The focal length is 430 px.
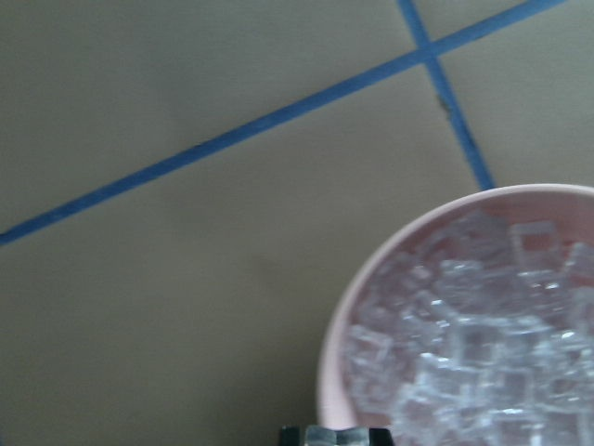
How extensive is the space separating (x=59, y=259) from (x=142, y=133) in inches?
4.41

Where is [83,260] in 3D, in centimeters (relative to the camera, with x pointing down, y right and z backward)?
(2.9, -15.7, -31.5)

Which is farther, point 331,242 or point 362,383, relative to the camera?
point 331,242

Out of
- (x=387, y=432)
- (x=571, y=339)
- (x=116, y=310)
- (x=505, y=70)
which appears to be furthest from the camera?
(x=116, y=310)

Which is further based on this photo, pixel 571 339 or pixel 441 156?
pixel 441 156

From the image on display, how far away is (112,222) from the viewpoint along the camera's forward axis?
31.3 cm

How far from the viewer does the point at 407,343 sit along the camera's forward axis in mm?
236

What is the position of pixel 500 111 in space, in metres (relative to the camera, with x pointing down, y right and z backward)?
(-0.074, 0.135, -0.286)

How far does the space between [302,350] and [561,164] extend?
213mm

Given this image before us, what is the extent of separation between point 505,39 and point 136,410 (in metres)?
0.36

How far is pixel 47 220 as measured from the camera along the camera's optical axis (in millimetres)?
319

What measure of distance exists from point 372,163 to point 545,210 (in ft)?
0.37

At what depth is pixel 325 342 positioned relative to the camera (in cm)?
29.6

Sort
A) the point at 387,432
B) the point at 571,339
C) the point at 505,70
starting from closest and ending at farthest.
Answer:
1. the point at 387,432
2. the point at 571,339
3. the point at 505,70

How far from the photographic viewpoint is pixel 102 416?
0.31 meters

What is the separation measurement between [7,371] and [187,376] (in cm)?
14.0

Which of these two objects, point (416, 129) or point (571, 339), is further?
point (416, 129)

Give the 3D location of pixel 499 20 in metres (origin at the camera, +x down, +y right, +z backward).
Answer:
(-0.135, 0.135, -0.287)

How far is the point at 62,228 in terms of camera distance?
12.48 inches

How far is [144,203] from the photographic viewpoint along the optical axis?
31.1cm

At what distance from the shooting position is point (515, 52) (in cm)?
28.6

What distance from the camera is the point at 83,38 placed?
0.32 meters

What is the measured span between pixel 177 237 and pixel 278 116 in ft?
0.37
